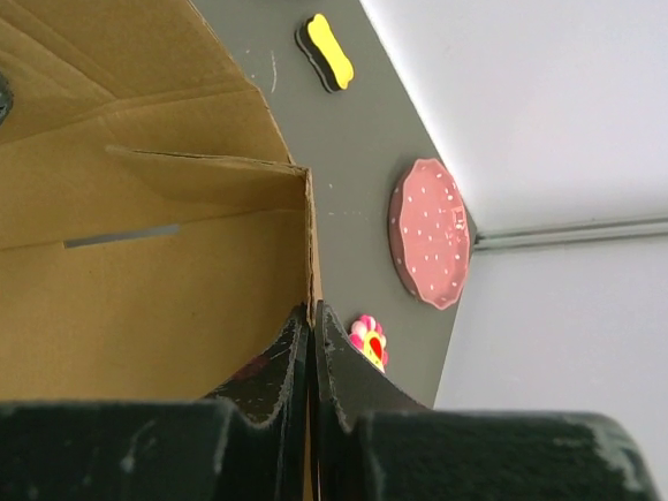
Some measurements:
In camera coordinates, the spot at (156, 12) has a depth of 4.3 inches.
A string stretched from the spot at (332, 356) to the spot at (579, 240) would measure 28.5 inches.
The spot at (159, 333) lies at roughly 7.7 inches from the camera.
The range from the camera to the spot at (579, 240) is 27.9 inches.
